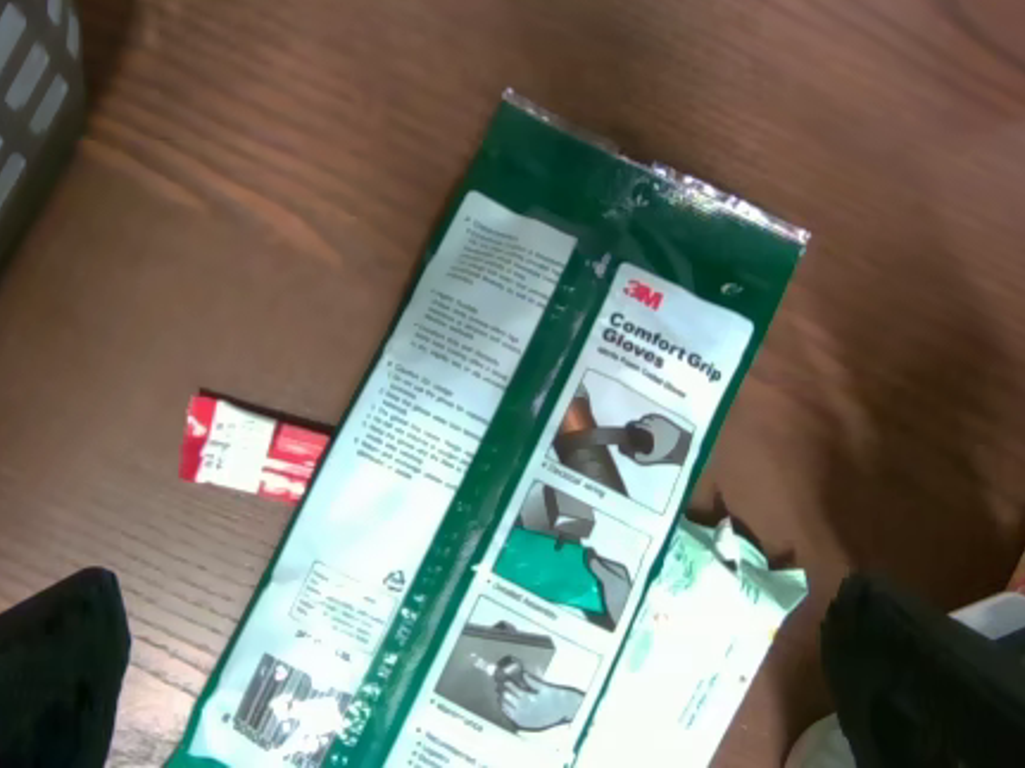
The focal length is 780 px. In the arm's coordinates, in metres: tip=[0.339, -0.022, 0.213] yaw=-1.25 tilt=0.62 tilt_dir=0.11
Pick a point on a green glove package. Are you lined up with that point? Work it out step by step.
Green glove package: pixel (536, 483)
Going straight down, the gripper lands at: (387, 510)
Offset right in the image ≈ 0.055 m
Offset up in the image ≈ 0.010 m
Image right, in the arm's axes = (cos(yaw), sin(yaw)) = (cos(-1.25), sin(-1.25)) = (0.315, -0.949)
Image up, in the arm's axes = (-sin(yaw), cos(yaw)) = (0.949, 0.315)
Move = offset right × image right + offset up × image up = 0.055 × (0.315, -0.949) + 0.010 × (0.949, 0.315) = (0.027, -0.049) m
New position = tip + move = (0.339, -0.022) + (0.027, -0.049) = (0.366, -0.071) m
Distance to move = √(0.027² + (-0.049)²) = 0.056 m
Lined up (within 0.02 m)? 0.056 ≥ 0.02, so no
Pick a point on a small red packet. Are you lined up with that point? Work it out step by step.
Small red packet: pixel (255, 445)
Going straight down, the gripper lands at: (387, 510)
Offset right in the image ≈ -0.052 m
Offset up in the image ≈ 0.024 m
Image right, in the arm's axes = (cos(yaw), sin(yaw)) = (cos(-1.25), sin(-1.25)) = (0.315, -0.949)
Image up, in the arm's axes = (-sin(yaw), cos(yaw)) = (0.949, 0.315)
Move = offset right × image right + offset up × image up = -0.052 × (0.315, -0.949) + 0.024 × (0.949, 0.315) = (0.006, 0.057) m
New position = tip + move = (0.339, -0.022) + (0.006, 0.057) = (0.345, 0.035) m
Distance to move = √(0.006² + 0.057²) = 0.057 m
Lined up (within 0.02 m)? 0.057 ≥ 0.02, so no
